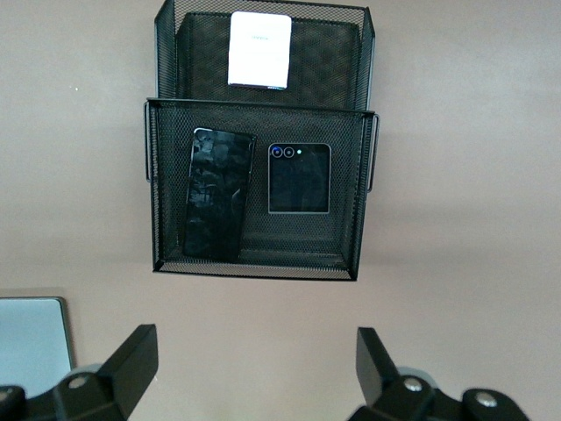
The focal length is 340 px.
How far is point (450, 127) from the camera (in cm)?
52.3
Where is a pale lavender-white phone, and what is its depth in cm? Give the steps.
Position in the image: (260, 49)
Edges: (229, 48), (289, 52)
Span in the image = sqrt((289 - 229)^2 + (52 - 48)^2) = 60 px
True span: about 7.6 cm
Distance from the camera = focal length * true span / span in the image = 340 * 7.6 / 60 = 43.1 cm
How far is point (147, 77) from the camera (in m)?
0.499
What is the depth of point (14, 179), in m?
0.527
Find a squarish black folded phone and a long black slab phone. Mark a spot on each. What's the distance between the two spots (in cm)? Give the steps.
Squarish black folded phone: pixel (299, 178), depth: about 39.1 cm
Long black slab phone: pixel (216, 193), depth: about 39.5 cm
Gap in the image plane: about 9.7 cm
Depth gap = 39.5 - 39.1 = 0.4 cm
Straight-line distance = sqrt(gap in the image plane^2 + depth gap^2) = sqrt(9.7^2 + 0.4^2) = 9.7 cm
